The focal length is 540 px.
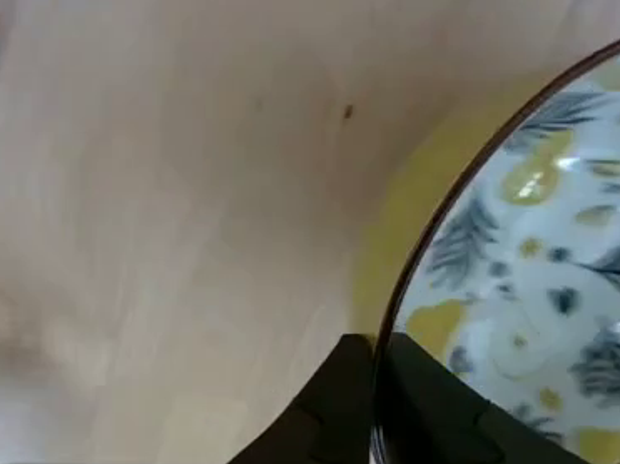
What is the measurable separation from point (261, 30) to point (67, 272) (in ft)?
0.275

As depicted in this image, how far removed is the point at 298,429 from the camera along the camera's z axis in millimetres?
64

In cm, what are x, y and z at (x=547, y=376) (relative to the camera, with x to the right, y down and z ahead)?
(7.1, 4.3, 15.9)

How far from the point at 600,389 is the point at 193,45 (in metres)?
0.149

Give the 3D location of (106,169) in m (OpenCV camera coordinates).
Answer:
(-0.053, -0.016, 0.141)

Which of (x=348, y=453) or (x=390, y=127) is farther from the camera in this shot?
(x=390, y=127)

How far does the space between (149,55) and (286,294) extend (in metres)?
0.077

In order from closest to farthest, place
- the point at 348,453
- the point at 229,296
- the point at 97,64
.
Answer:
the point at 348,453 → the point at 97,64 → the point at 229,296

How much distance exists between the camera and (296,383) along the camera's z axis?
17.8cm

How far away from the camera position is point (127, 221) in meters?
0.148

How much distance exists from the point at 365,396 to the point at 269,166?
87 mm

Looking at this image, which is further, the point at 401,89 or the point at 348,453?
the point at 401,89

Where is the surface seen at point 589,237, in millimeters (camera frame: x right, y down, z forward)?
(83, 2, 162)

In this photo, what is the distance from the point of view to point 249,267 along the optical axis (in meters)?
0.159

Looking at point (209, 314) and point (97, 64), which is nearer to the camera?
point (97, 64)

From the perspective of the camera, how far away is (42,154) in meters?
0.137

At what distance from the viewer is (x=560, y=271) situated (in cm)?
16.3

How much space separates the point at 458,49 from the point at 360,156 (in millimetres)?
38

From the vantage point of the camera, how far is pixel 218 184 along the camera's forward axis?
14.8cm

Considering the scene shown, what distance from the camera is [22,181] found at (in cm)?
13.9

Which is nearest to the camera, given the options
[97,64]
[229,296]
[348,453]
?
[348,453]

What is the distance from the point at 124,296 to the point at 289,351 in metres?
0.054

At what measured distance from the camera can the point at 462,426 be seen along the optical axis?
6.6 centimetres
